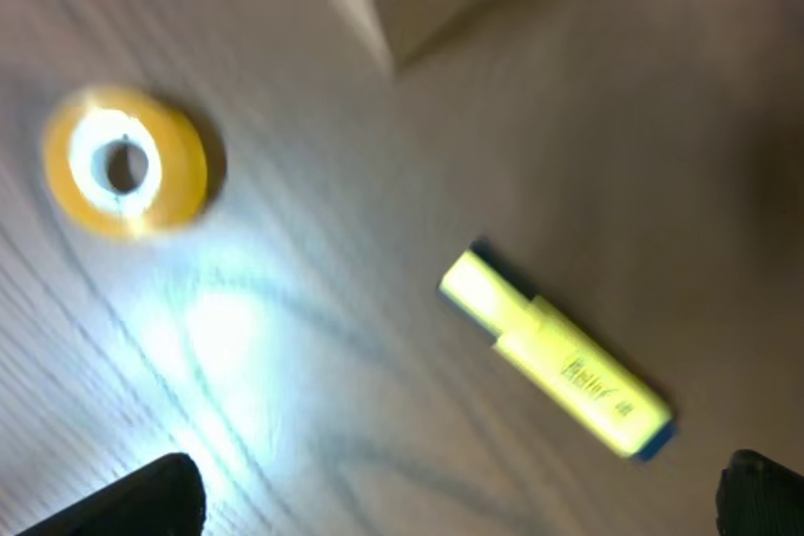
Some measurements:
From the image, the width of the highlighter is estimated at twenty-eight millimetres.
Judging from the image, the highlighter is about one hundred seventeen millimetres long.
From the viewpoint of this photo, the highlighter is two hundred seventeen millimetres away.
